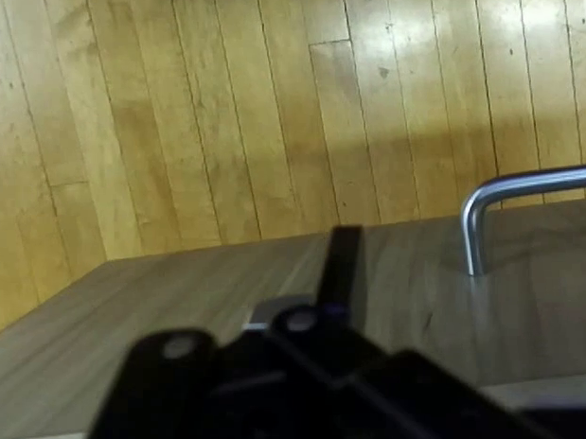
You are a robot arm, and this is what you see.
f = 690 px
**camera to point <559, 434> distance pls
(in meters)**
0.088

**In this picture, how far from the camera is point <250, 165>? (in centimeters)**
101.1

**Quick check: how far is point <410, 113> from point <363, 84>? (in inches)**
3.0

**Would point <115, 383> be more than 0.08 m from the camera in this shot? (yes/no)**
Yes

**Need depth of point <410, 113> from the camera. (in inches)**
37.3

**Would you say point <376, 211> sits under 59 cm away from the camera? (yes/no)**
No

